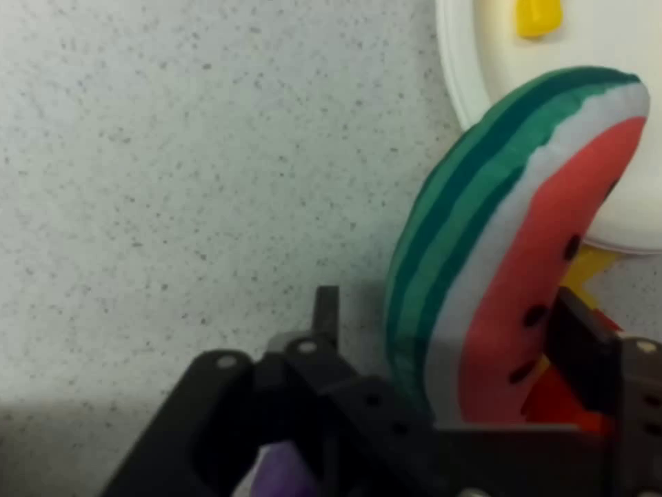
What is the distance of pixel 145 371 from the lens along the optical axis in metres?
0.187

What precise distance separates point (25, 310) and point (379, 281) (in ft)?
0.410

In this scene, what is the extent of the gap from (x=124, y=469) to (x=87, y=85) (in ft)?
0.413

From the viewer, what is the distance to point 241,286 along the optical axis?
7.27 inches

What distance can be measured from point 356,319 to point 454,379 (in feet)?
0.175

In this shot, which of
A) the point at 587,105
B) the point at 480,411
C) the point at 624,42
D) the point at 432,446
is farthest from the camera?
the point at 624,42

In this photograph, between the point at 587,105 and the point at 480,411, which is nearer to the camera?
the point at 587,105

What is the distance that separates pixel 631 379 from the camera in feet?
0.326

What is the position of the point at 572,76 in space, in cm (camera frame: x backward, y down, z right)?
(-12.9, -4.4, 6.2)

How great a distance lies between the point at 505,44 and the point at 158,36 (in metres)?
0.115

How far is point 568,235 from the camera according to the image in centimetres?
13.1

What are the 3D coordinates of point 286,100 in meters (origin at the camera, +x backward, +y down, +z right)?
(-0.172, -0.050, -0.015)

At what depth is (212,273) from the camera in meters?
0.182

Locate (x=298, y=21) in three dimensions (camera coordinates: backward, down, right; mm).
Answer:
(-167, -75, -11)

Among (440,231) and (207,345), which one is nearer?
(440,231)

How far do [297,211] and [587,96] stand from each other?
98 millimetres

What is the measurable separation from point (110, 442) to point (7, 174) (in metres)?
0.102

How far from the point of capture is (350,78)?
173mm

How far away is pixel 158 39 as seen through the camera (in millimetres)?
163

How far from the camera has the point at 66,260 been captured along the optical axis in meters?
0.175

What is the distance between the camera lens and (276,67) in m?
0.169

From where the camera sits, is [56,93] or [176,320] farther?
[176,320]

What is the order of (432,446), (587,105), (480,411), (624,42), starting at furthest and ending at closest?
1. (624,42)
2. (480,411)
3. (587,105)
4. (432,446)
